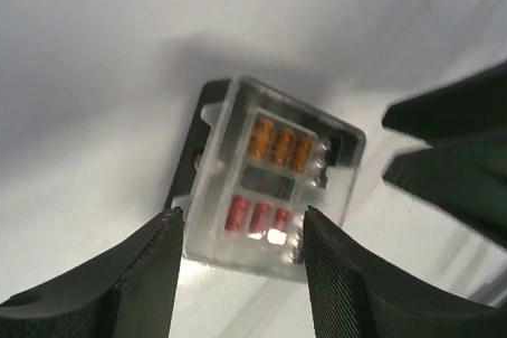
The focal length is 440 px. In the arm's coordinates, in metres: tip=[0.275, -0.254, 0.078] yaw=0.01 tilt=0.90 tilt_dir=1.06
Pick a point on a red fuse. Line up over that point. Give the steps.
Red fuse: at (240, 204)
Spot straight below the gripper: (186, 191)
Gap right in the image ≈ 0.022 m
Gap up in the image ≈ -0.007 m
Image right, in the arm's axes = (cos(yaw), sin(yaw)) = (cos(0.01), sin(0.01)) = (1.000, 0.010)
Image up, in the arm's axes = (-sin(yaw), cos(yaw)) = (-0.010, 1.000)
Move = gap right × image right + gap up × image up = 0.022 × (1.000, 0.010) + (-0.007) × (-0.010, 1.000) = (0.022, -0.007) m
New position = tip + move = (0.275, -0.254) + (0.022, -0.007) = (0.297, -0.261) m
Length of the move = √(0.022² + (-0.007)²) = 0.023 m
Lined up to begin with (within 0.02 m)? 0.023 ≥ 0.02, so no
